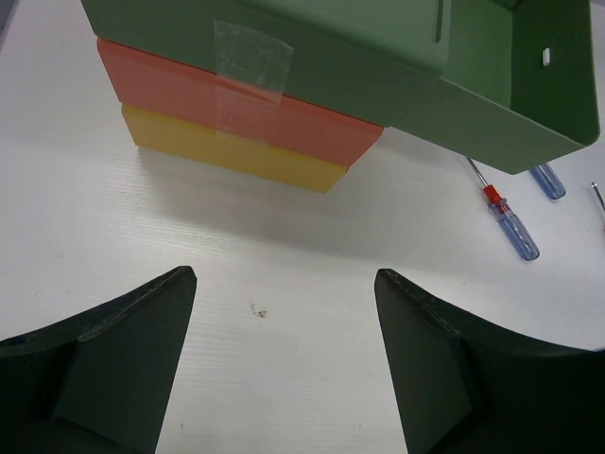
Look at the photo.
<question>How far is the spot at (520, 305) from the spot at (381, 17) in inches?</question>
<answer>14.8</answer>
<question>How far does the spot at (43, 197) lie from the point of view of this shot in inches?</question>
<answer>12.9</answer>
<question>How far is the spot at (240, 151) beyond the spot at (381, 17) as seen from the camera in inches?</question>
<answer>5.5</answer>
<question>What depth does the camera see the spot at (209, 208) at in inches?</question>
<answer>14.2</answer>
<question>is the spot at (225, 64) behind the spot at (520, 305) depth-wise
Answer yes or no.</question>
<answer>No</answer>
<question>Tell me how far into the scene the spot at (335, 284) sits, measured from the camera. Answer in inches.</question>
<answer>14.8</answer>
